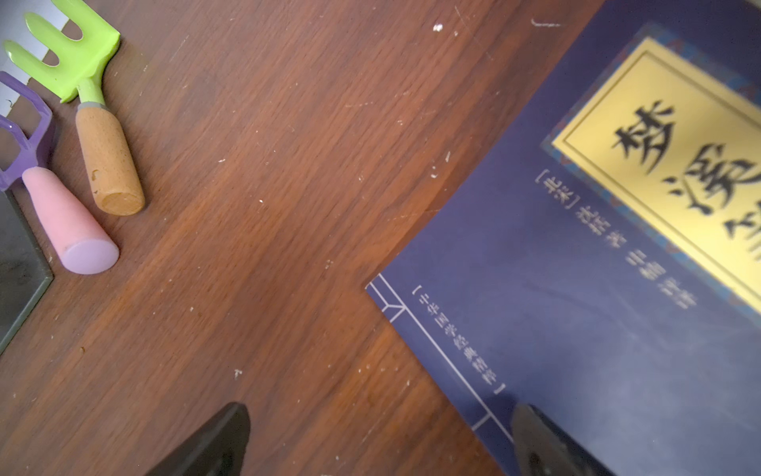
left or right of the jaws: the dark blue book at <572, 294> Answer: Right.
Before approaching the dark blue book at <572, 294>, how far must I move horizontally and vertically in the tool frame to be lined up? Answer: Right: 6.8 cm / up: 3.3 cm.
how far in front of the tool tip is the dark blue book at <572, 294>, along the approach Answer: 1.7 cm.
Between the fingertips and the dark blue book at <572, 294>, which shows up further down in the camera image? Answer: The fingertips.
